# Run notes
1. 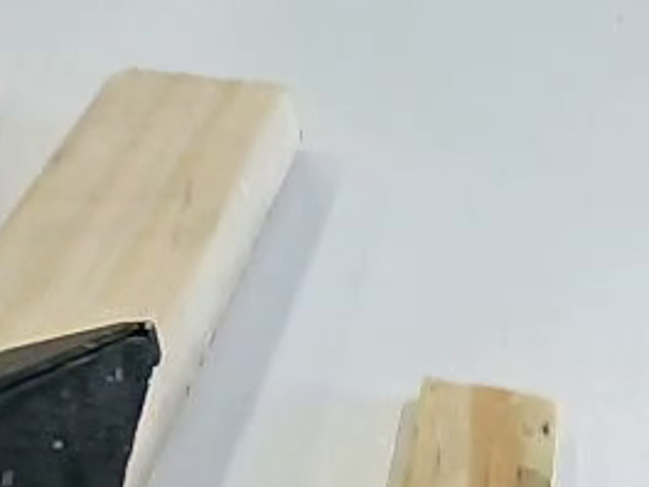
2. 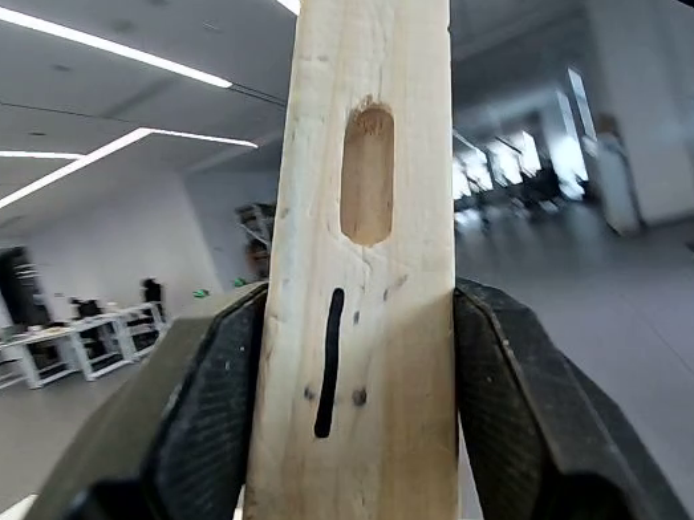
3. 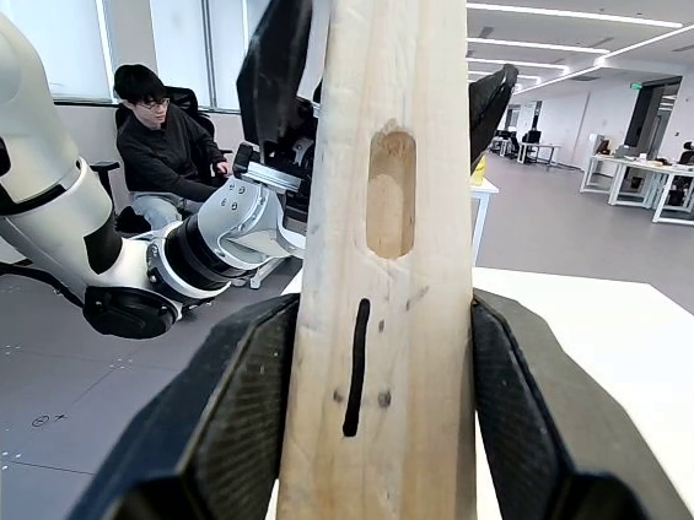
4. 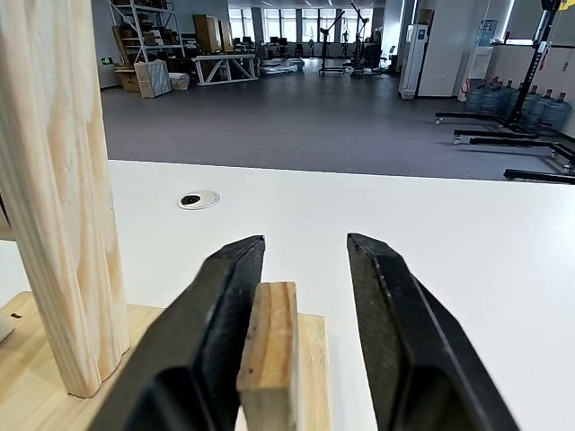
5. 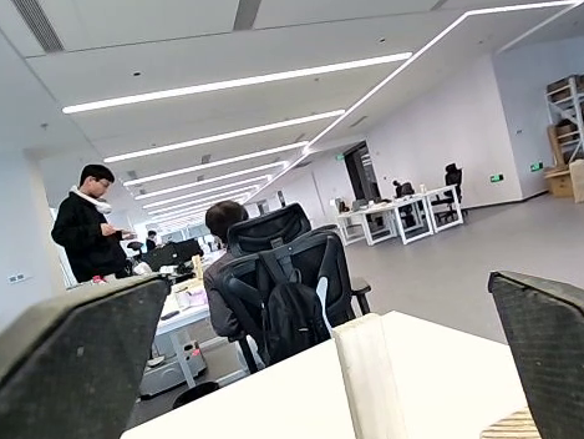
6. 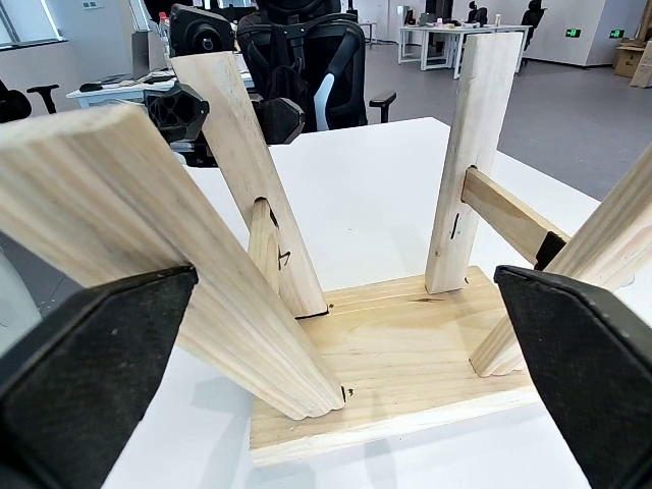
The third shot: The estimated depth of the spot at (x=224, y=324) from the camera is 7.5 centimetres.
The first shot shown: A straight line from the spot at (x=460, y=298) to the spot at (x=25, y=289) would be 8.8 centimetres long.
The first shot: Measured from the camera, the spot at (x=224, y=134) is 16.9 centimetres away.
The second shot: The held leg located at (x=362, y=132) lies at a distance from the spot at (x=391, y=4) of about 3.4 centimetres.
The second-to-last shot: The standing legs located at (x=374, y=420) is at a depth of 23.3 centimetres.
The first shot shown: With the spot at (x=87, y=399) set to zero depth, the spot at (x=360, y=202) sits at 9.9 centimetres.
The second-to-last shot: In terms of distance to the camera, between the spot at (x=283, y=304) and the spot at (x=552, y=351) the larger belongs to the spot at (x=283, y=304).
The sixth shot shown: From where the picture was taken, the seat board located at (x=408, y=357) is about 25.1 centimetres away.
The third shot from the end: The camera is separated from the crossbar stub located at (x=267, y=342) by 6.8 centimetres.
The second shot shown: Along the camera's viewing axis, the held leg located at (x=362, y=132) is 9.8 centimetres out.
